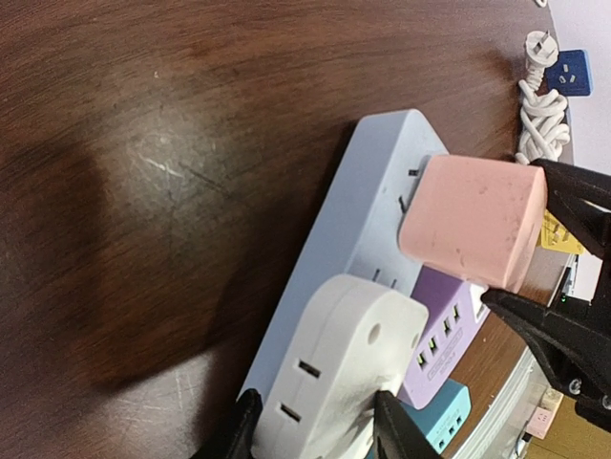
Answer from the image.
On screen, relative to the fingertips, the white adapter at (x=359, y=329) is higher.
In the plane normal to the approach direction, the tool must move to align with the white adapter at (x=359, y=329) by 1.0 cm to the right and 3.8 cm up.
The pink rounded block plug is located 7.7 cm from the end effector's fingertips.
